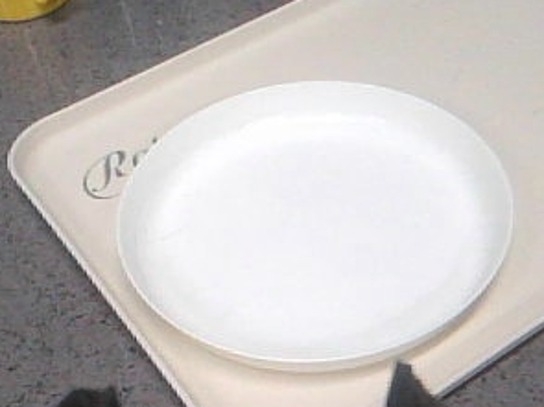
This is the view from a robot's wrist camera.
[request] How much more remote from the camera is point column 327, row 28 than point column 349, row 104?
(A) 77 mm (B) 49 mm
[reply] A
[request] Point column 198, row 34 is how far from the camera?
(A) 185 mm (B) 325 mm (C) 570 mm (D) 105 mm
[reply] C
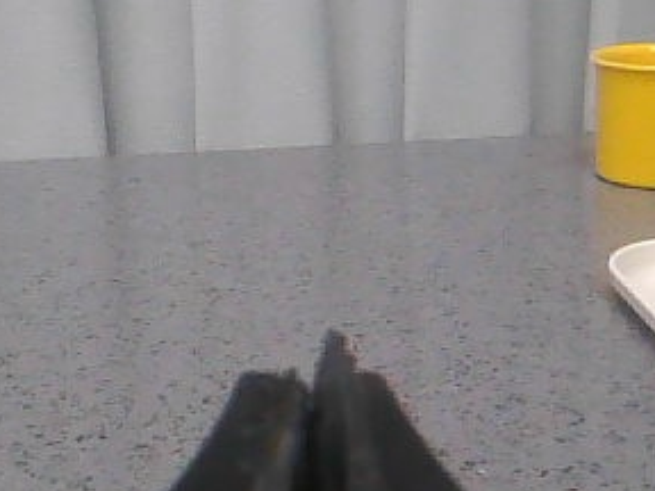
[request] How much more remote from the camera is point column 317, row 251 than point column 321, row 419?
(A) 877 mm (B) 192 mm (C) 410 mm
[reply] C
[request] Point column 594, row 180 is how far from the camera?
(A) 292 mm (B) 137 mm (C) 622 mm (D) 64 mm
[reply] C
